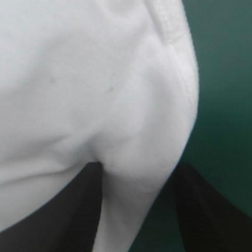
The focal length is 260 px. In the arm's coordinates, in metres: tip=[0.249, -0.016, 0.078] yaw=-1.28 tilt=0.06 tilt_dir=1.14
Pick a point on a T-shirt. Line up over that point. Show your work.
T-shirt: at (74, 78)
Going straight down, the gripper lands at: (139, 181)
Gap right in the picture ≈ -0.029 m
Gap up in the picture ≈ 0.048 m
Picture right, in the arm's axes = (cos(yaw), sin(yaw)) = (cos(-1.28), sin(-1.28)) = (0.287, -0.958)
Picture up, in the arm's axes = (-sin(yaw), cos(yaw)) = (0.958, 0.287)
Move = gap right · picture right + gap up · picture up = -0.029 · (0.287, -0.958) + 0.048 · (0.958, 0.287) = (0.038, 0.042) m
Target = tip + move = (0.249, -0.016) + (0.038, 0.042) = (0.287, 0.026) m
Distance to move = √(0.038² + 0.042²) = 0.057 m
Lined up before the move (within 0.02 m)? 0.057 ≥ 0.02, so no
